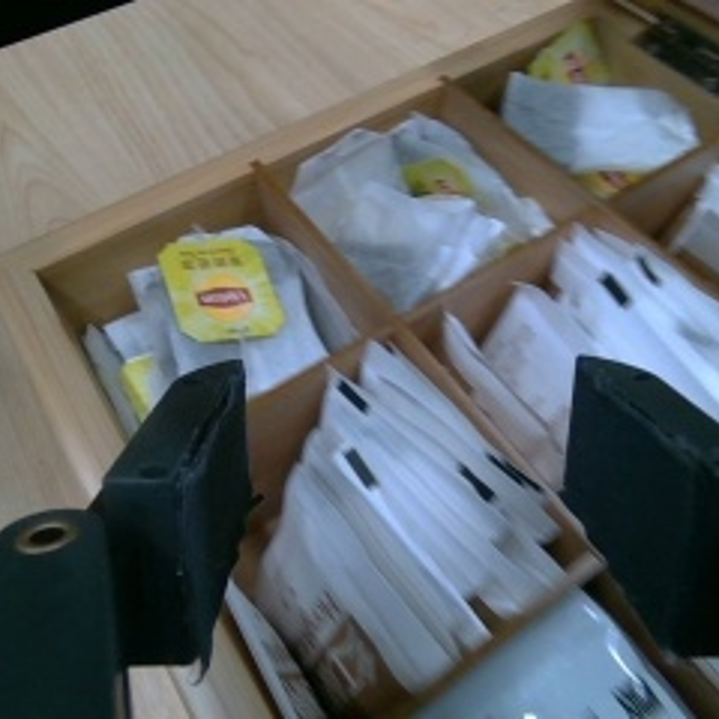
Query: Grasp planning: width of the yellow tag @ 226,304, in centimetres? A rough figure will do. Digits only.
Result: 3
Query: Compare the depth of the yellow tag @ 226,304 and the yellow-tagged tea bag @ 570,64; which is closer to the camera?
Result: yellow tag
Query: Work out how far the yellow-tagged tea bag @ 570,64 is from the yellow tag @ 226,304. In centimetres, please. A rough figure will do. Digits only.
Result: 15
